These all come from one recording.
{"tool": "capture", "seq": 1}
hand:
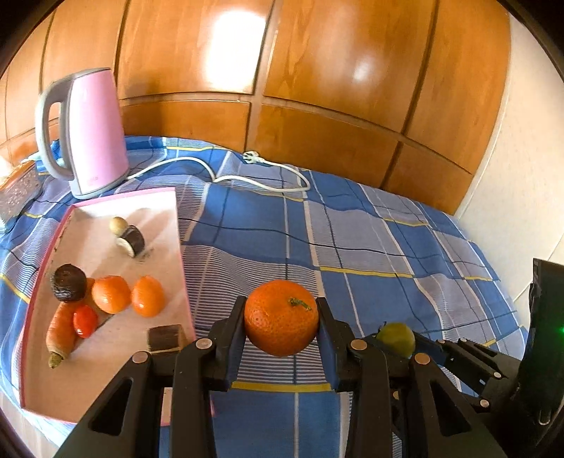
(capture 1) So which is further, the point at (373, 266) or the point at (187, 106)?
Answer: the point at (187, 106)
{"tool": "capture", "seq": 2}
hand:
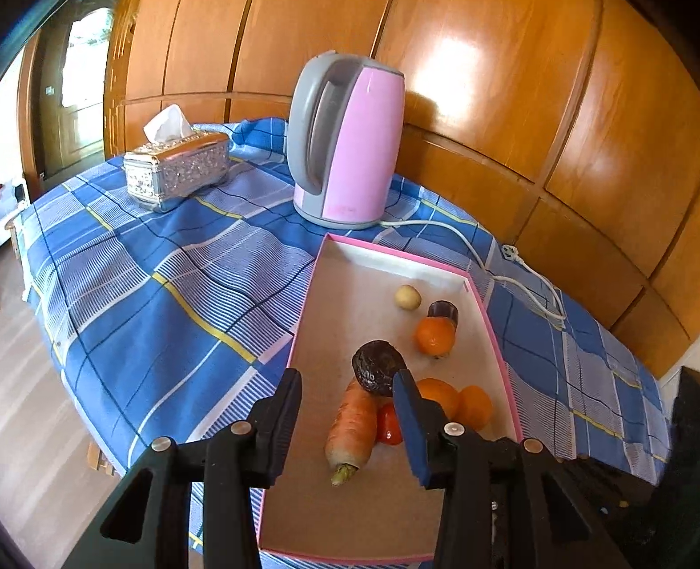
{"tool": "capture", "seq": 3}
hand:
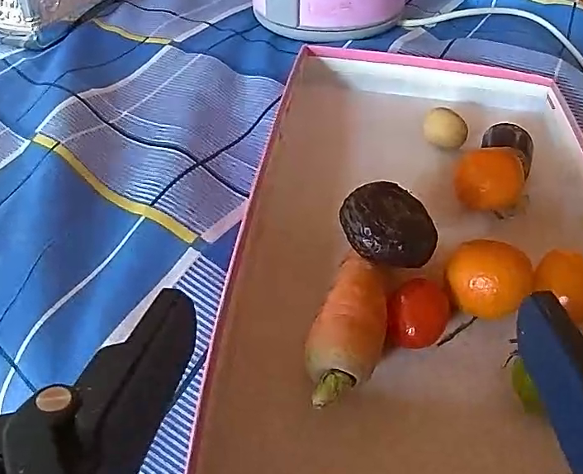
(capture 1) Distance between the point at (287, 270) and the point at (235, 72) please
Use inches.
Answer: 17.3in
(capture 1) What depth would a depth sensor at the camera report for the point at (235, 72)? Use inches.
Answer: 14.1in
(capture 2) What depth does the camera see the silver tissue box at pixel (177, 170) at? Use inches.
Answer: 13.0in
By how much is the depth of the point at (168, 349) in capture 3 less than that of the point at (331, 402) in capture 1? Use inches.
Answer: 1.9in
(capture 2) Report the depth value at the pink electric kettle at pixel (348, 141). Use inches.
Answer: 12.1in
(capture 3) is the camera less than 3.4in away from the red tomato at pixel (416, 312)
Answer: no
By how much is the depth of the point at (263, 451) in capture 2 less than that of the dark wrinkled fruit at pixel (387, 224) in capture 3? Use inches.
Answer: 5.6in
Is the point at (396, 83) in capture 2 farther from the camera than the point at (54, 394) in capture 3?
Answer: yes
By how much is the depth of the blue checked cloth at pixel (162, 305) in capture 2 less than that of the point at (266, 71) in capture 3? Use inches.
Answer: 6.6in
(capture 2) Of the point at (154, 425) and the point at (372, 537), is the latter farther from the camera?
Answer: no
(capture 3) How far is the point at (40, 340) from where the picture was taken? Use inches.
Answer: 8.6in
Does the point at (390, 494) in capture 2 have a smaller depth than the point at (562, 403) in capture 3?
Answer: no
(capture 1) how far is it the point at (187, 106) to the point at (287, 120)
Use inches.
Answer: 9.6in
